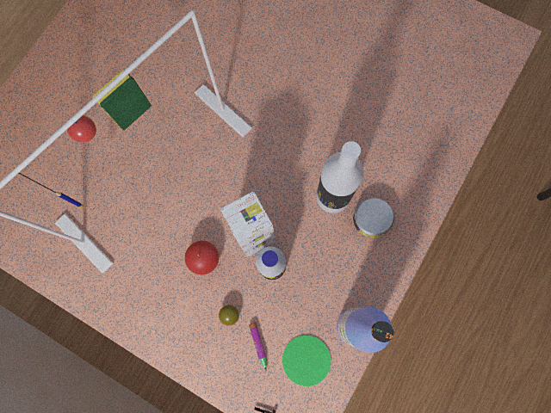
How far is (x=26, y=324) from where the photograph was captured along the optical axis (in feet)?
5.260

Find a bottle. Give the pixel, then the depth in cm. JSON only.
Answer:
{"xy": [271, 263], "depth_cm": 85.8}

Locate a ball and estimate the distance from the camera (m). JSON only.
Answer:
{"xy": [83, 130], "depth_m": 0.715}

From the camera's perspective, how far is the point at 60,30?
3.799 ft

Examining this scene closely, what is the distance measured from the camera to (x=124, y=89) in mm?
745

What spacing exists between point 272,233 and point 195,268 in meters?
0.183

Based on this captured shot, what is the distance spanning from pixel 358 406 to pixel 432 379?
0.864ft

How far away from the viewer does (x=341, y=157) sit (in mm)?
774

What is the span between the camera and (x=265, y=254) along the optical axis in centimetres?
86.2

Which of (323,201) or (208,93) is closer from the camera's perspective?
(323,201)

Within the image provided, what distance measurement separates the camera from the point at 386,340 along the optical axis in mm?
686

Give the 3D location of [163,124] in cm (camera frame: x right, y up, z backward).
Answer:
(-26.2, 19.2, -109.5)

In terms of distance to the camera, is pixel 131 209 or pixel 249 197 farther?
pixel 131 209

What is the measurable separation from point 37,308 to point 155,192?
899 mm

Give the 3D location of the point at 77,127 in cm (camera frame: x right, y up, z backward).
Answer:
(-30.0, 12.0, -71.2)

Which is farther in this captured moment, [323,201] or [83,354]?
[83,354]

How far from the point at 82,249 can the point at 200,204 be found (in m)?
0.272

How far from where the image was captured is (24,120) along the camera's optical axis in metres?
1.106

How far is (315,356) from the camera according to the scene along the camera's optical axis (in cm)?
96.7
